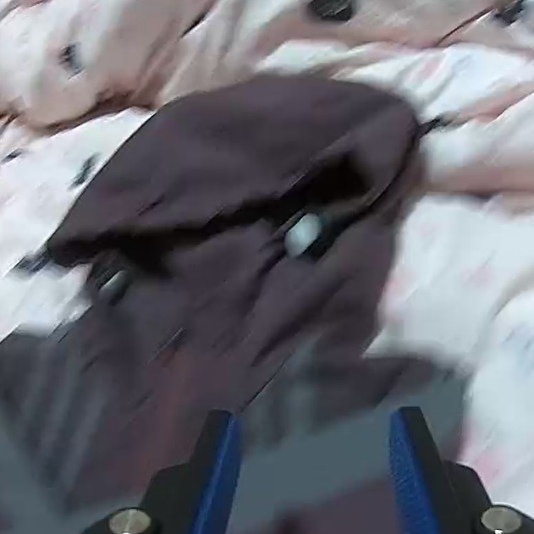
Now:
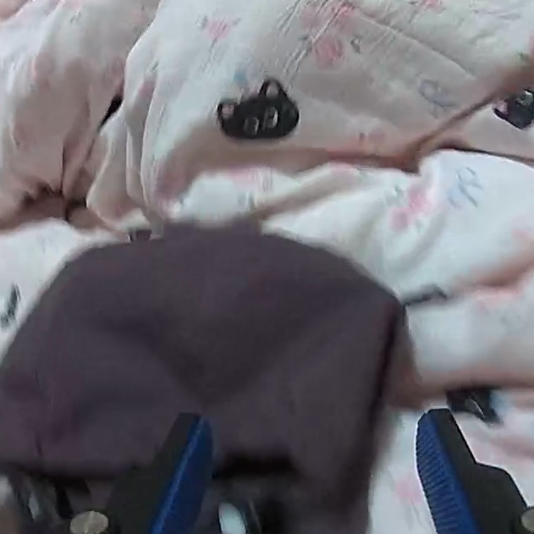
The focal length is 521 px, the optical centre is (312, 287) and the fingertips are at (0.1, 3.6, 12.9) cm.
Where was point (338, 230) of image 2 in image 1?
[378, 79]
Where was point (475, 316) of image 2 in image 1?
[470, 132]
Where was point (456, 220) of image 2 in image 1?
[460, 75]
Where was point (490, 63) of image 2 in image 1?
out of view
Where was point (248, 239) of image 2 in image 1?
[316, 80]
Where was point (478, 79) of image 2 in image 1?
out of view
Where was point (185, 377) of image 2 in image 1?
[262, 158]
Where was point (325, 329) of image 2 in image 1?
[373, 117]
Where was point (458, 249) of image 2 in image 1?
[460, 91]
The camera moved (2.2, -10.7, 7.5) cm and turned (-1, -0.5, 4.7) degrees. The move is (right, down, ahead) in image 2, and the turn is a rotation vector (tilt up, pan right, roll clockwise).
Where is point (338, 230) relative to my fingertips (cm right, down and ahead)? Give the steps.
Match in image 1: (378, 79)
Lens distortion: too large to triangulate
Depth ≈ 21.2 cm
Right of the camera = (x - centre x) × depth / focal length = (338 - 312) × 21.2 / 521 = 1.1 cm
Down from the camera = (y - centre y) × depth / focal length = (230 - 287) × 21.2 / 521 = -2.3 cm
From the fingertips = (right, down, depth) - fingertips = (1.1, -2.3, 21.2) - (0.1, 3.6, 12.9) = (1.0, -5.9, 8.3) cm
Is that point where the fingertips would close? no
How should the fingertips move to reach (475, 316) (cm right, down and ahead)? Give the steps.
Match in image 1: (470, 132)
Lens distortion: too large to triangulate
Depth ≈ 18.8 cm
Right of the camera ≈ 6.1 cm
Down from the camera ≈ 1.1 cm
From the fingertips = (right, down, depth) - fingertips = (6.1, 1.1, 18.8) - (0.1, 3.6, 12.9) = (6.0, -2.5, 5.9) cm
Is that point where the fingertips would close? no
